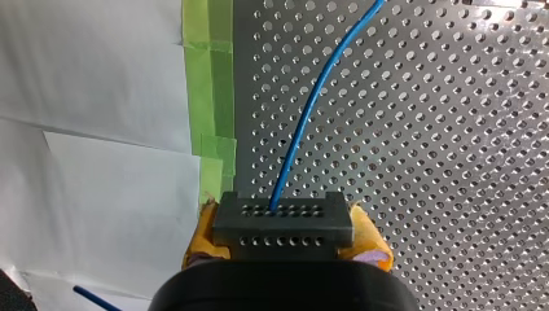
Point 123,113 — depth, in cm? about 43.7 cm
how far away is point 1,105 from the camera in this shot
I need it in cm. about 45.9 cm
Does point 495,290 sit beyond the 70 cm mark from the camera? no
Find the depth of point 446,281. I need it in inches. about 19.0 in
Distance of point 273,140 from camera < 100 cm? yes
